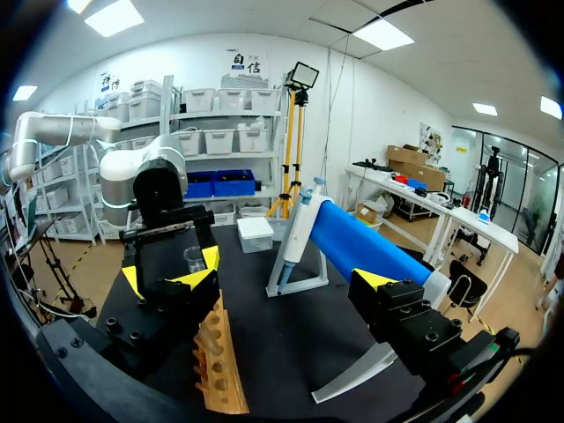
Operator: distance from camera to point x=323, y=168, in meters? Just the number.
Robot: 2.60
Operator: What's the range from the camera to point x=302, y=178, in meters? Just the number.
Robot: 2.59
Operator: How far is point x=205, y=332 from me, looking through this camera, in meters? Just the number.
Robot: 0.23
